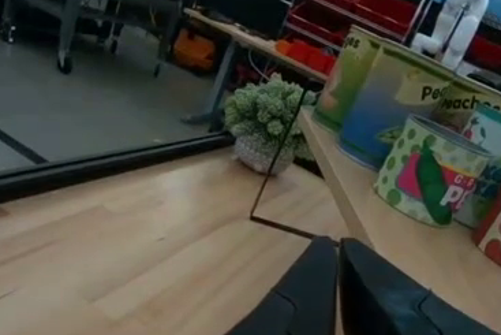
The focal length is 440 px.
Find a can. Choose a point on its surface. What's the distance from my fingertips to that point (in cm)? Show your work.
Where the fingertips would meet: at (344, 264), depth ~ 11.0 cm
Can: at (434, 163), depth ~ 28.6 cm
Ahead = object depth - fingertip depth = 28.6 - 11.0 = 17.6 cm
Right of the fingertips ~ 7.5 cm
Down from the fingertips ~ -3.4 cm
Straight-line distance = sqrt(ahead**2 + right**2 + down**2) = sqrt(17.6**2 + 7.5**2 + (-3.4)**2) = 19.4 cm
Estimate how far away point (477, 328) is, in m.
0.06
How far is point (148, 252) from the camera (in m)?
0.40
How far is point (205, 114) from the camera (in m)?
4.09
